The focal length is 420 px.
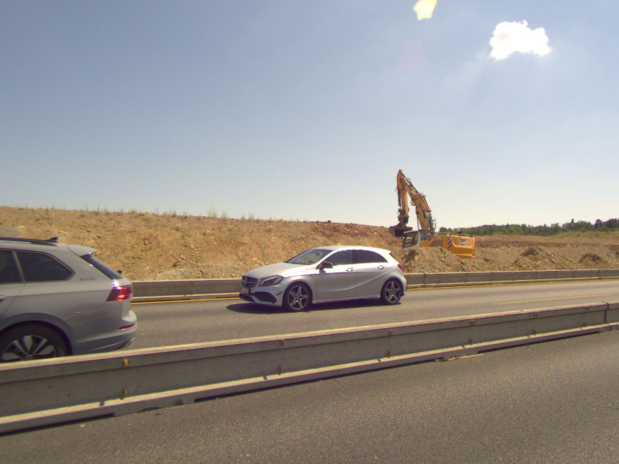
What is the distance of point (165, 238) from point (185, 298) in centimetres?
3389

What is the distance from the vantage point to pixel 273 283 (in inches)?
392

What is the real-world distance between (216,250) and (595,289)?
29578 mm

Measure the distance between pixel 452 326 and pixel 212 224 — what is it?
1475 inches

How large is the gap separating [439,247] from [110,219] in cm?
2807

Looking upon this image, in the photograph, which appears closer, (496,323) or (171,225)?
(496,323)

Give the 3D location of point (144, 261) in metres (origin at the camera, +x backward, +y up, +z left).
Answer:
(-4.93, -0.33, 1.91)

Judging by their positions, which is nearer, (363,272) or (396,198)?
(363,272)

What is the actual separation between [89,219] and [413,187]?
27.2 m

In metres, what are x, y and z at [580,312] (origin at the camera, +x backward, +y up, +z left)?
(-7.41, -1.37, -4.83)

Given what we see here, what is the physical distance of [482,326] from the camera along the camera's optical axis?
6.15 metres

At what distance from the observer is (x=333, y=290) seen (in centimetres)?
974

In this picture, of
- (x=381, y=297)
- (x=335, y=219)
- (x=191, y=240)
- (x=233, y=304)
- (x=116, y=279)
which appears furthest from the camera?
(x=335, y=219)

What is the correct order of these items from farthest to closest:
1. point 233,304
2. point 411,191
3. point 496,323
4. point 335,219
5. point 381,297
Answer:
point 335,219 → point 411,191 → point 381,297 → point 233,304 → point 496,323

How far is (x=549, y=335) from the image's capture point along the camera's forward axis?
680cm

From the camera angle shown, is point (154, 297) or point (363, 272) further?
point (363, 272)

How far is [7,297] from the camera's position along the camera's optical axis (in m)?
4.06

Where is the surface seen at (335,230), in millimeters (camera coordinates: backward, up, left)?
(-47931, 128, -2938)

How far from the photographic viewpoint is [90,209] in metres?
37.6

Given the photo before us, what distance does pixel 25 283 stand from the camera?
4143 mm

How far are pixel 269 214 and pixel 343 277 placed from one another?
122 feet

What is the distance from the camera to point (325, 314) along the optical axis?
8.46 metres

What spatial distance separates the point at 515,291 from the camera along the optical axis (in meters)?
13.4
